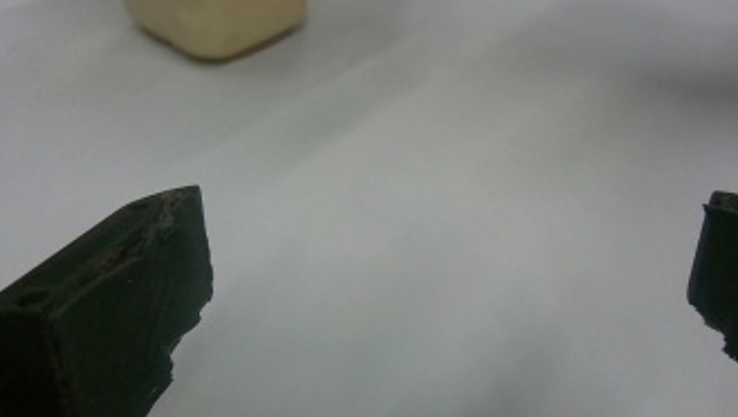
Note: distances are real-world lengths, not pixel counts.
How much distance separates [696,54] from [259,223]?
30.2 cm

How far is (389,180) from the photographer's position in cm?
21.4

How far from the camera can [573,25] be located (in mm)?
318

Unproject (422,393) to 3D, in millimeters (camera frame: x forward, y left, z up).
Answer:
(155, -17, -58)

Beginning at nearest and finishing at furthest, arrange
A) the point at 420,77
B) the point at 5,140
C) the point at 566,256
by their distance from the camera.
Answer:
the point at 566,256, the point at 5,140, the point at 420,77

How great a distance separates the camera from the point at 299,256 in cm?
18.7

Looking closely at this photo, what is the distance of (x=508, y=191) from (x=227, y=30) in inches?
6.33

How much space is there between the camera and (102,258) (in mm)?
67

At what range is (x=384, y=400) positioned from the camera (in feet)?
0.503

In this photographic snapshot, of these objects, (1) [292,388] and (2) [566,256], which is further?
(2) [566,256]

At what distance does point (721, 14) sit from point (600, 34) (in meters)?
0.122

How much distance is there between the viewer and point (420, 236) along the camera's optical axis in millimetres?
196

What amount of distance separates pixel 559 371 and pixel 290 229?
111mm

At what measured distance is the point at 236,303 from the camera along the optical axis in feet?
0.567

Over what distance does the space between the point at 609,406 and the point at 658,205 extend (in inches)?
4.08

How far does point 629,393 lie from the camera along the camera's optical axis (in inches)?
6.18

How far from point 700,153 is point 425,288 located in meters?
0.171

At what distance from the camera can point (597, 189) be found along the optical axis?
217mm

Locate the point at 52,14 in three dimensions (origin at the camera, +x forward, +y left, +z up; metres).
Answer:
(0.289, 0.182, 0.112)

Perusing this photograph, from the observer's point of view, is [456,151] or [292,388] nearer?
[292,388]

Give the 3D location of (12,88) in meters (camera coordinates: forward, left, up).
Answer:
(0.243, 0.170, 0.058)

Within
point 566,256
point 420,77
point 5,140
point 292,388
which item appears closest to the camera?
point 292,388

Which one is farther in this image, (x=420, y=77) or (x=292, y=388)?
(x=420, y=77)
